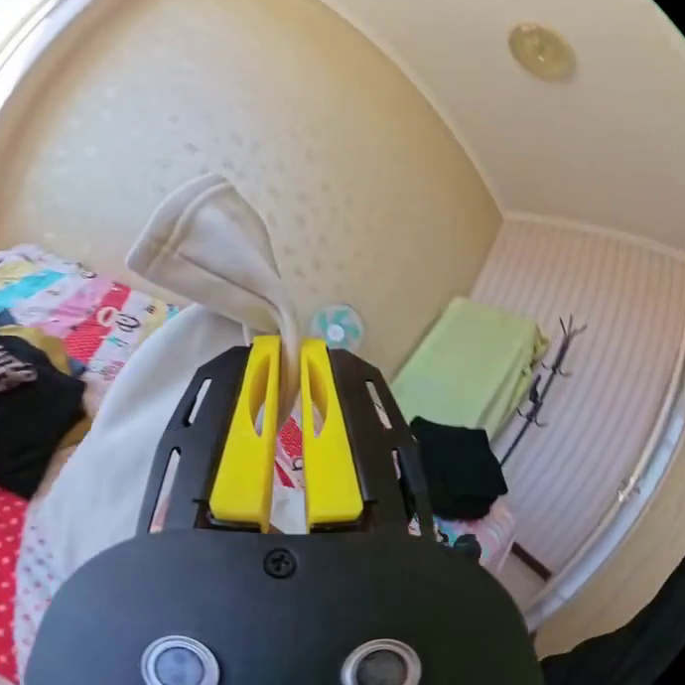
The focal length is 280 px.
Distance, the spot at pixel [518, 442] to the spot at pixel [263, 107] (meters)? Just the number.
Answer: 2.98
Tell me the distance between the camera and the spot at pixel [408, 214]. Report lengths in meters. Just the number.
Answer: 2.03
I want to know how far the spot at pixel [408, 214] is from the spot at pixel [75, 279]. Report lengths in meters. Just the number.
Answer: 2.18
